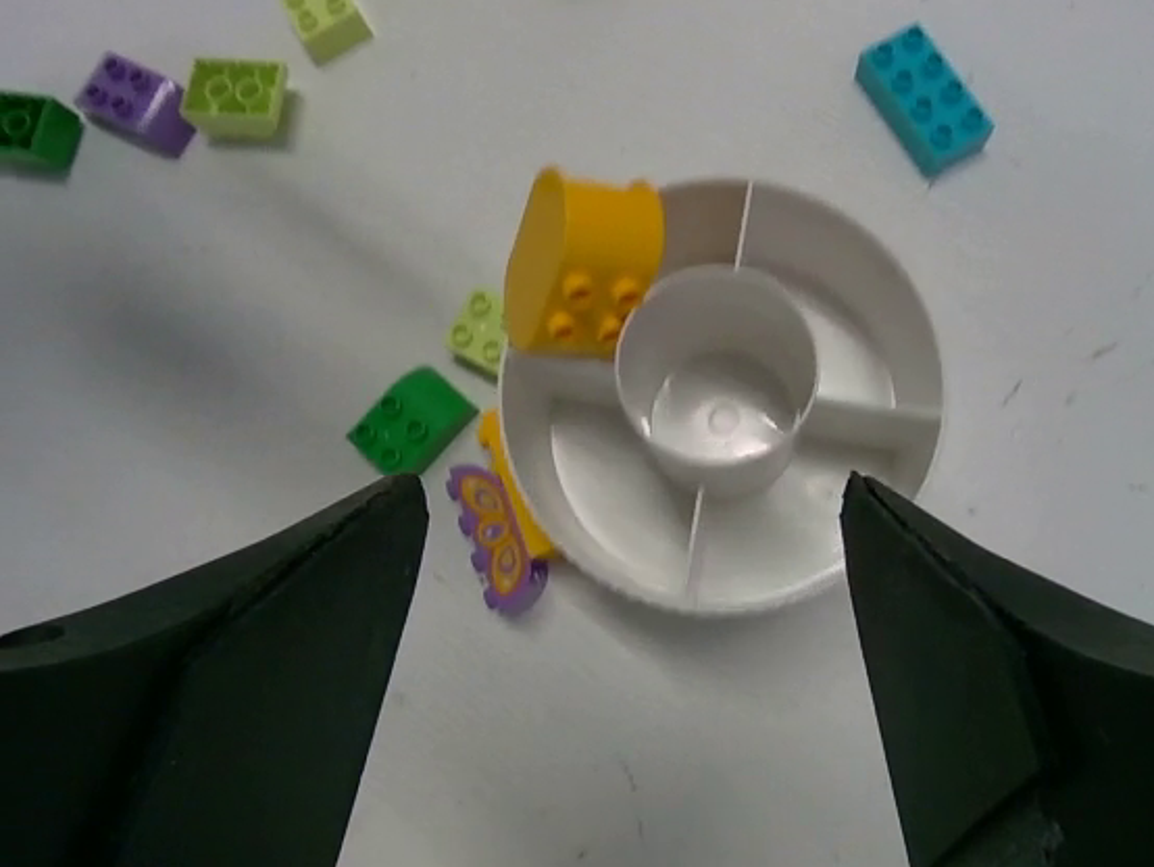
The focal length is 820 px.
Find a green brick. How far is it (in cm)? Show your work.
Location: (419, 417)
Edge pixels: (375, 464), (449, 384)
Apparent span = √((449 - 375)² + (464 - 384)²) = 109 px
Physical span ≈ 4.7 cm
Depth = focal length · physical span / apparent span = 820 · 4.7 / 109 = 35.4 cm
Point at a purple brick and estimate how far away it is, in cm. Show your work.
Location: (128, 98)
Edge pixels: (127, 133), (156, 73)
Apparent span = √((156 - 127)² + (133 - 73)²) = 67 px
Physical span ≈ 3.4 cm
Depth = focal length · physical span / apparent span = 820 · 3.4 / 67 = 41.6 cm
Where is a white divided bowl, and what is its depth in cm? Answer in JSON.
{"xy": [753, 226], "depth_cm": 29.8}
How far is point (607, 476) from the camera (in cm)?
32.7
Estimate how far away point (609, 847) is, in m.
0.33
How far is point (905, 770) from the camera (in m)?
0.11
